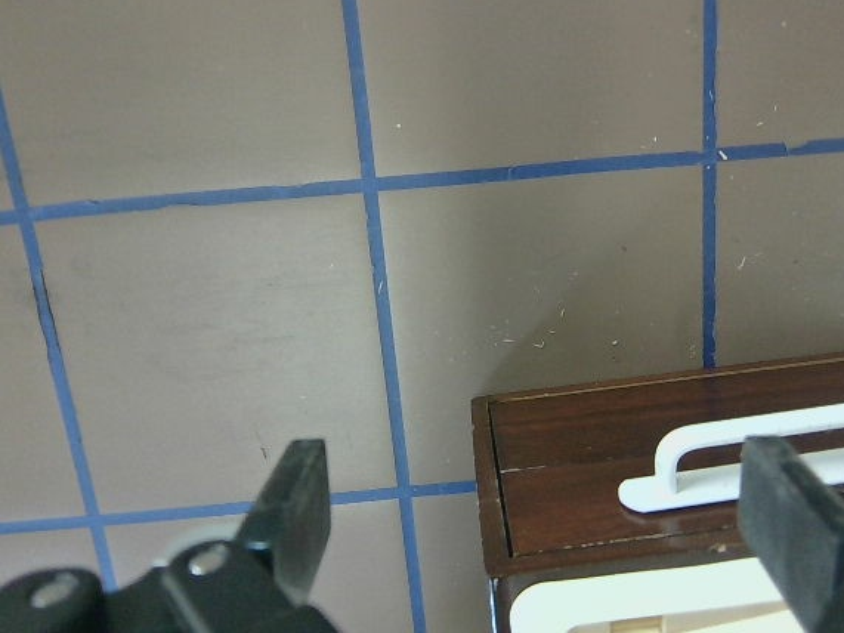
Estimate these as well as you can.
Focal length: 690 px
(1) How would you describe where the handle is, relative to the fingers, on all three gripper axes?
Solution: Right by 0.078 m, down by 0.106 m and forward by 0.173 m
